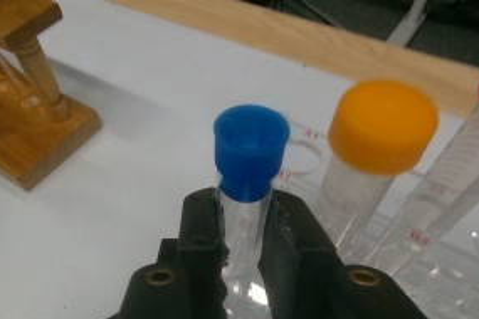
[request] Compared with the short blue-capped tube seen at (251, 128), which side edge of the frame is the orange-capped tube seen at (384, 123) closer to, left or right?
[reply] Right.
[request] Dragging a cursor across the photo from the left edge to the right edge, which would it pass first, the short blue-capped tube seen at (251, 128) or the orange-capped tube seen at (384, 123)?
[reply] The short blue-capped tube.
